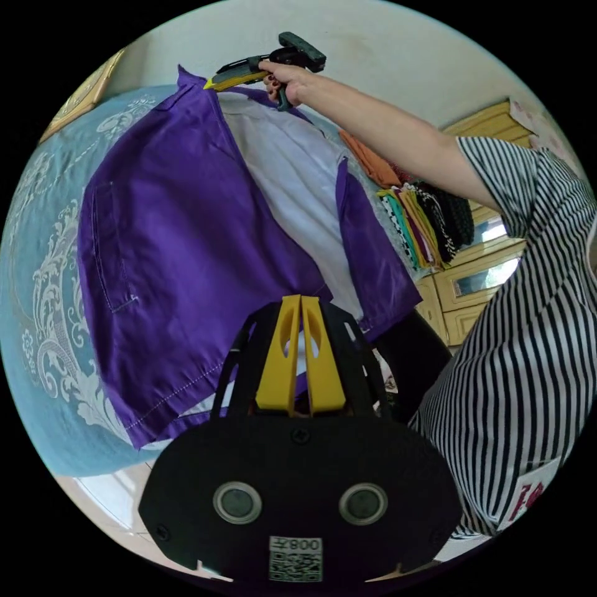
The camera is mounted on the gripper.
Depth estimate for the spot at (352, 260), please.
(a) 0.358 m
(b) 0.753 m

a

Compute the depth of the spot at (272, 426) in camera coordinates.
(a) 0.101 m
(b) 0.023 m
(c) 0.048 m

c

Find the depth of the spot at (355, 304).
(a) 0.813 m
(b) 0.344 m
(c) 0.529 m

b

